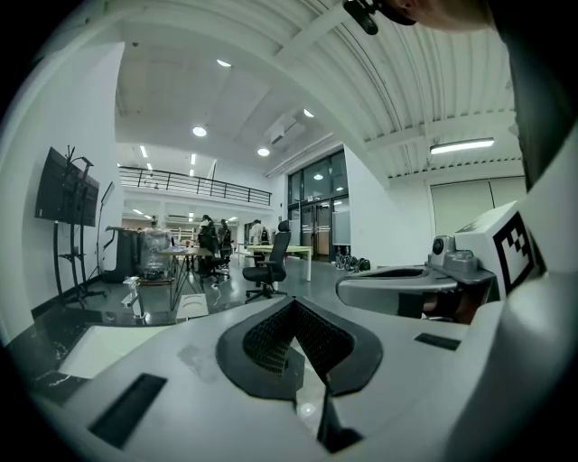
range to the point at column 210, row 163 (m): 6.01
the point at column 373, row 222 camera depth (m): 3.46
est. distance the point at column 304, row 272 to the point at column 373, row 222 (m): 2.35
